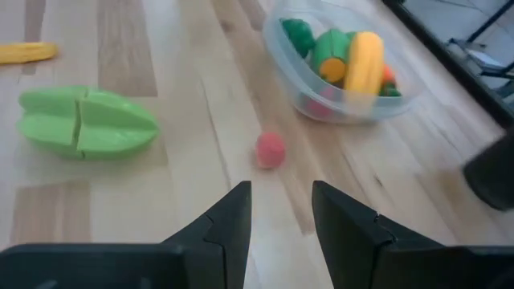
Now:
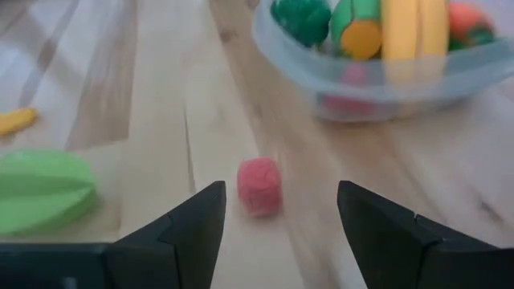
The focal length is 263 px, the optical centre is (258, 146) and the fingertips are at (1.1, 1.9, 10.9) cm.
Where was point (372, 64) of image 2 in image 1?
[337, 87]
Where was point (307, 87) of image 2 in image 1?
[297, 87]
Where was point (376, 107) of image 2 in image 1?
[332, 113]
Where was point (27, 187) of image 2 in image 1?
[118, 121]
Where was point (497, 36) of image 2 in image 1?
[398, 91]
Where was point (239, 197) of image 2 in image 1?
[260, 155]
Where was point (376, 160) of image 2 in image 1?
[329, 146]
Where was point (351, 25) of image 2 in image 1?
[330, 59]
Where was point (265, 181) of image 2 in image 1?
[280, 147]
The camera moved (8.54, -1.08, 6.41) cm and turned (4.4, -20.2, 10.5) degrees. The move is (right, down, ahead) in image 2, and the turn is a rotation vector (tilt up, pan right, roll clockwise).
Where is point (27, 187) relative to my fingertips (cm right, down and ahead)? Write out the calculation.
In image 1: (118, 121)
Lens distortion: small
Without the rotation = (118, 121) rotated by (-4.4, 20.2, -10.5) degrees = (221, 158)
Shift in x = 221 − 27 = 194 px
Pixels from centre = 221 − 258 = -37 px
Depth = (focal length × move right − pixels from centre × move ahead) ÷ shift = (263 × 8.54 − (-37) × 6.41) ÷ 194 = (2246.02 − (-237.17)) ÷ 194 = 2483.19 ÷ 194 = 12.8 cm
Right of the camera ≈ -11.4 cm
Down from the camera ≈ 2.0 cm
From the fingertips = (right, down, depth) − fingertips = (-11.4, 2.0, 12.8) − (1.1, 1.9, 10.9) = (-12.5, 0.1, 1.9) cm
Between the fingers? no
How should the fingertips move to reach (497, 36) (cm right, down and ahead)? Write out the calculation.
In image 1: (398, 91)
Lens distortion: small
Without the rotation = (398, 91) rotated by (-4.4, 20.2, -10.5) degrees = (530, 57)
Shift in x = 530 − 497 = 33 px
Pixels from centre = 530 − 258 = 272 px
Depth = (focal length × move right − pixels from centre × move ahead) ÷ shift = (263 × 8.54 − 272 × 6.41) ÷ 33 = (2246.02 − 1743.52) ÷ 33 = 502.5 ÷ 33 = 15.2 cm
Right of the camera ≈ 14.0 cm
Down from the camera ≈ -6.5 cm
From the fingertips = (right, down, depth) − fingertips = (14.0, -6.5, 15.2) − (1.1, 1.9, 10.9) = (12.9, -8.4, 4.3) cm
Between the fingers? no
